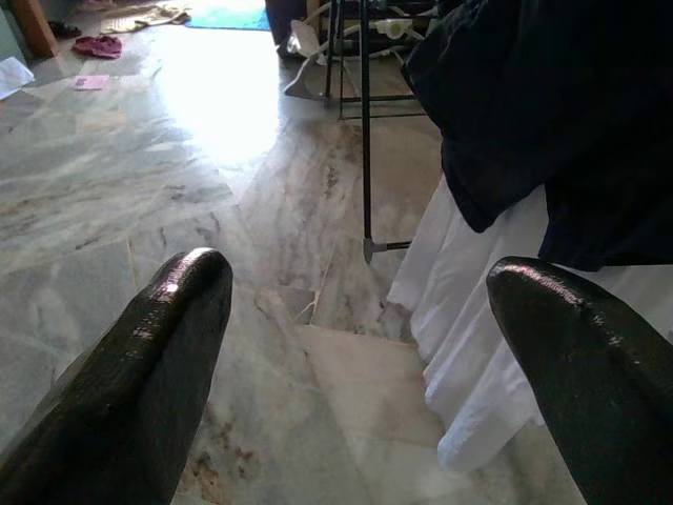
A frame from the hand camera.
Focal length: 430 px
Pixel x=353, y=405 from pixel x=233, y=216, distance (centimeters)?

61.9 centimeters.

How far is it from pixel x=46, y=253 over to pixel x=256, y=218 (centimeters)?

52.2 centimeters.

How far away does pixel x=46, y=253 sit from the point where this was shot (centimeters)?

107.0 centimeters.

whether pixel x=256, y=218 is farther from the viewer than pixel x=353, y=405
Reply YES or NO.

YES.

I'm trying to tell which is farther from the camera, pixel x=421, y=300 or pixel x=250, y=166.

Pixel x=250, y=166.

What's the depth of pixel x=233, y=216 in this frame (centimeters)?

118.3 centimeters.

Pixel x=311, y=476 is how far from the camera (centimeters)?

73.5 centimeters.

